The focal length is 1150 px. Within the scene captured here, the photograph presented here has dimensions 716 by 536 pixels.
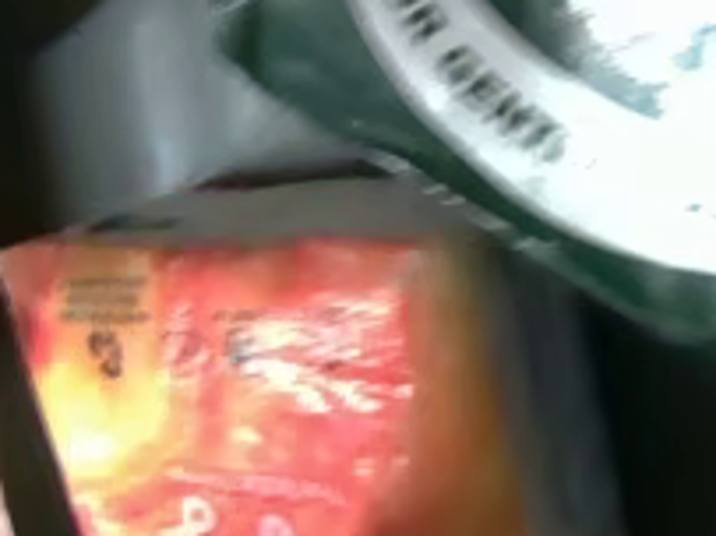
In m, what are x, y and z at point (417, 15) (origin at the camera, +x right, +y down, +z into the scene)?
(0.005, -0.019, 0.089)

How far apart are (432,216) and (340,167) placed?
2.8cm

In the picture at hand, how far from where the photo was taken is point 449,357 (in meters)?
0.096

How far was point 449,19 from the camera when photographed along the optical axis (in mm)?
88

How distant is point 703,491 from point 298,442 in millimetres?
43

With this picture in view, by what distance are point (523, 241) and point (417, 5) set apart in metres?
0.019

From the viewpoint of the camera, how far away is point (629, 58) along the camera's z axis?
81 millimetres

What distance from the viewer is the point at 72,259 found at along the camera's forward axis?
0.116 m

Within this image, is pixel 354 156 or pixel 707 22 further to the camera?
pixel 354 156

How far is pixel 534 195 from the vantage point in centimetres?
8.8

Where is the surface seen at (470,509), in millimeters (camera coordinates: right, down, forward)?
(10, 21, 99)

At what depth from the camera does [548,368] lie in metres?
0.104

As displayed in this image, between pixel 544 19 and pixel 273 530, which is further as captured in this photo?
pixel 273 530

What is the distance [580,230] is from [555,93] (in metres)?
0.011

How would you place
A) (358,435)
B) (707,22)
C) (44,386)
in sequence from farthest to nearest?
(44,386)
(358,435)
(707,22)

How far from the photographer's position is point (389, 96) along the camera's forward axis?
92 mm

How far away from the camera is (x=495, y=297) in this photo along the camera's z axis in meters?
0.097

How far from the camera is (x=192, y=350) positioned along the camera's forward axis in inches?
4.18

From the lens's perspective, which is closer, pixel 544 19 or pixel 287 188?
pixel 544 19

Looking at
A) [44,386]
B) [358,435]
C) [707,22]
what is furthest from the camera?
[44,386]

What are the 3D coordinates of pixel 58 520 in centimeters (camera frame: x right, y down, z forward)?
(-3.5, 3.1, 15.1)

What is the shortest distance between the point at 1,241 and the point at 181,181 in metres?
0.021

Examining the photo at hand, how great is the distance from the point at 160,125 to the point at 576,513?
2.53 inches
